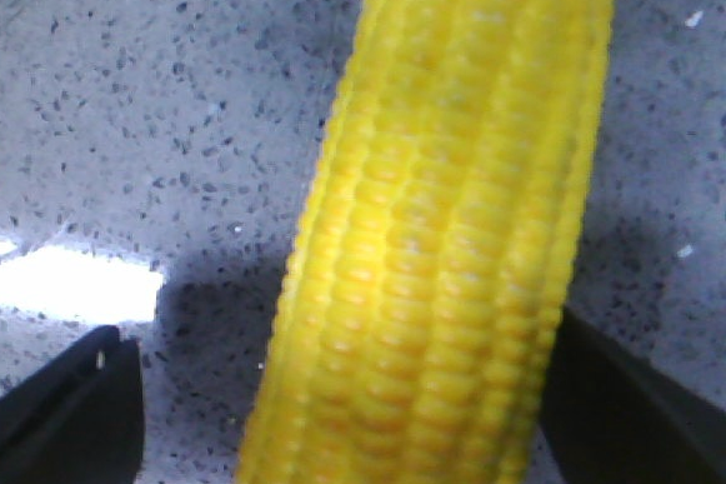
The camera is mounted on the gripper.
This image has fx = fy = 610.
Operator question: is the yellow corn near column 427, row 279 on the right of the gripper? Answer yes or no.
Yes
wrist cam says up or down from the gripper axis for the yellow corn?
up
